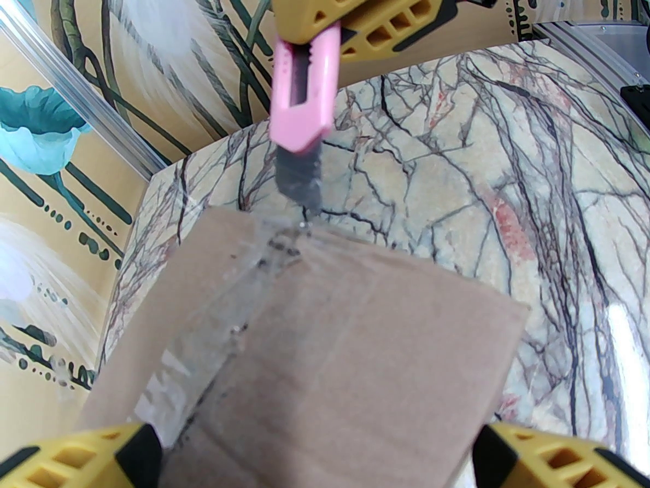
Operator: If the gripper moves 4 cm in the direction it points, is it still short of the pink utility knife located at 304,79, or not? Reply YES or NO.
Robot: YES
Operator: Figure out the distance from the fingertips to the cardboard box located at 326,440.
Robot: 1.4 cm
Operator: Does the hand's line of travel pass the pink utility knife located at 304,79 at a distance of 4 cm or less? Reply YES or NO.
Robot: NO
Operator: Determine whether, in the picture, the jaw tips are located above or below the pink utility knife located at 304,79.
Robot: below
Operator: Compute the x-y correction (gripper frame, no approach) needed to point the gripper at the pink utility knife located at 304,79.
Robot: 0.4 cm right and 8.9 cm up
